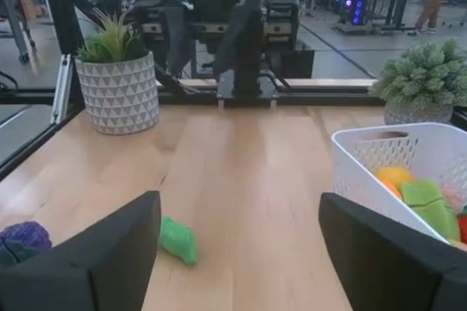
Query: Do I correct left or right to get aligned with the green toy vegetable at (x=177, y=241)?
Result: It's left for the green toy vegetable at (x=177, y=241).
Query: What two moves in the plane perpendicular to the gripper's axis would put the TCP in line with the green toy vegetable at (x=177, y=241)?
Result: Shift 4.0 cm to the left and 12.2 cm down.
